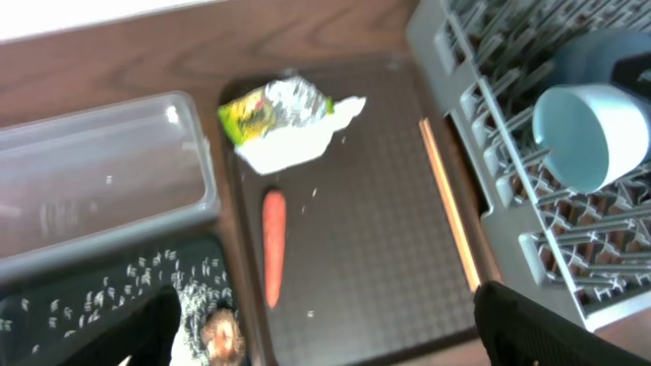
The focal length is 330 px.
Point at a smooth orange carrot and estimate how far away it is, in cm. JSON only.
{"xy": [275, 206], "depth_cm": 40.0}
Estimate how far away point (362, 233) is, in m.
0.43
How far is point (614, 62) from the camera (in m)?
0.42
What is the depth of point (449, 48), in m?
0.44
